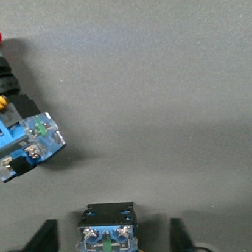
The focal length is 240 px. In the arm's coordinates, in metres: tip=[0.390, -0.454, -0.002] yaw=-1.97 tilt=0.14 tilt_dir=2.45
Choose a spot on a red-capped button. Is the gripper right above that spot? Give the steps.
Red-capped button: at (0, 115)
Going straight down, the gripper lands at: (114, 237)
Error right in the image ~ -0.051 m
Error up in the image ~ 0.089 m
Image right, in the arm's axes = (cos(yaw), sin(yaw)) = (cos(-1.97), sin(-1.97)) = (-0.389, -0.921)
Image up, in the arm's axes = (-sin(yaw), cos(yaw)) = (0.921, -0.389)
Move = error right * image right + error up * image up = -0.051 * (-0.389, -0.921) + 0.089 * (0.921, -0.389) = (0.102, 0.012) m
Target = tip + move = (0.390, -0.454) + (0.102, 0.012) = (0.492, -0.442) m
Length of the move = sqrt(0.102**2 + 0.012**2) = 0.103 m
Lined up (within 0.02 m)? 0.103 >= 0.02, so no
